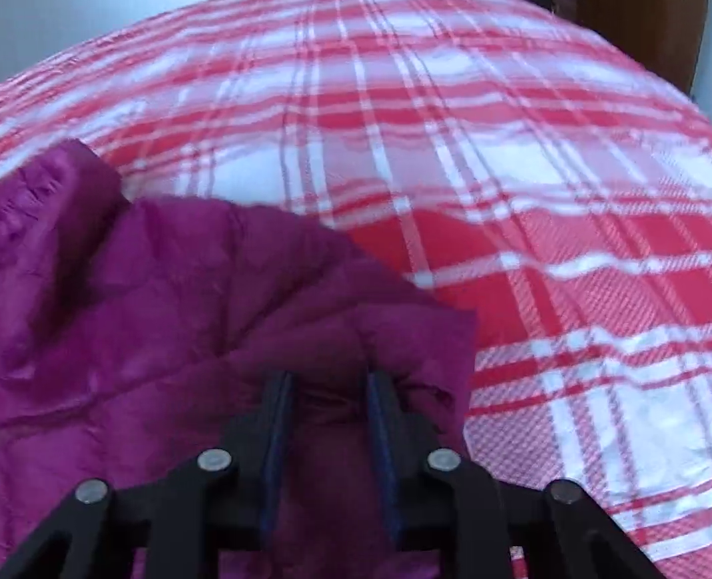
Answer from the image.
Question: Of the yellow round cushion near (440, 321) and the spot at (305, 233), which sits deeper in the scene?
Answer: not in this picture

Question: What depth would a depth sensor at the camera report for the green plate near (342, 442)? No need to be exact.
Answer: not in view

Question: Give the pixel coordinates of the plaid bed.
Answer: (603, 240)

Question: plaid-covered bed visible? Write 1 for yes and 0 for no.
Answer: 1

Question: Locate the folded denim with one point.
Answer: folded denim not visible

